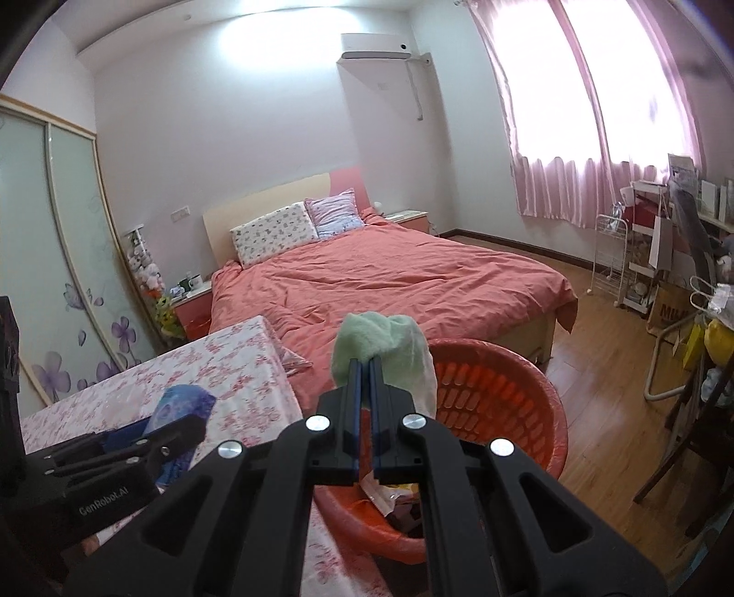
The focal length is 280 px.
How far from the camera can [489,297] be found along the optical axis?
0.90 metres

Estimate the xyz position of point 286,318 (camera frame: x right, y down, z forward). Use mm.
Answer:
(-311, 73, 1085)

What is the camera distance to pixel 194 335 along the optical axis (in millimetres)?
1920

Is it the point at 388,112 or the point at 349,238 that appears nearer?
the point at 349,238

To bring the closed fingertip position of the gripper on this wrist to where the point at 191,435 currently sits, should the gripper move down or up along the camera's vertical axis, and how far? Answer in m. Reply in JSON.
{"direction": "down", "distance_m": 0.039}

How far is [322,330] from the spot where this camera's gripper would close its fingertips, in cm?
85.5

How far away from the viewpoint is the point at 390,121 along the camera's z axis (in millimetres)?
2477

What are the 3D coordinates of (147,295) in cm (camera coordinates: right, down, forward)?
(-190.0, -3.9, 193.2)

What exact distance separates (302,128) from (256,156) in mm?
491

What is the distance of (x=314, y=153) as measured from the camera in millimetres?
2314

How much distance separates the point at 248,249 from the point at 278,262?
0.33m

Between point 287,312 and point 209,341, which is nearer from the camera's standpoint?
point 209,341

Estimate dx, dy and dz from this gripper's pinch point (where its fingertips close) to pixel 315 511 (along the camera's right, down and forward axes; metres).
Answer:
(-0.043, 0.142, 0.058)

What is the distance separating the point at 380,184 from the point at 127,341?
8.823 feet

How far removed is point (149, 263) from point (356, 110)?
7.744 feet

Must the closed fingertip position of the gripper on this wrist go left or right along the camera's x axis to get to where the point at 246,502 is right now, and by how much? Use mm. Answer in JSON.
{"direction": "left", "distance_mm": 30}

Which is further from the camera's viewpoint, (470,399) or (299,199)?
(299,199)

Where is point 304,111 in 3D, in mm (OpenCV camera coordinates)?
(-562, -1741, 2138)

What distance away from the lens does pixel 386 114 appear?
7.999ft

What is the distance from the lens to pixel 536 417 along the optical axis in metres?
0.26

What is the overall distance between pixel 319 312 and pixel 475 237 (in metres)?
2.44

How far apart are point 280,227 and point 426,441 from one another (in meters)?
2.30

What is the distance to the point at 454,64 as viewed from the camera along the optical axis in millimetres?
2019

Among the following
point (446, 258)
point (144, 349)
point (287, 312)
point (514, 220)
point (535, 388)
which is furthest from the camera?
point (514, 220)

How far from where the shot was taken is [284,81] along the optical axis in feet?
6.41

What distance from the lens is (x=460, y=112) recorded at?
7.628ft

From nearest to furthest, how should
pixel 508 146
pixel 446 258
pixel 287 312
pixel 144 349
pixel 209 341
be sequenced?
1. pixel 209 341
2. pixel 287 312
3. pixel 446 258
4. pixel 144 349
5. pixel 508 146
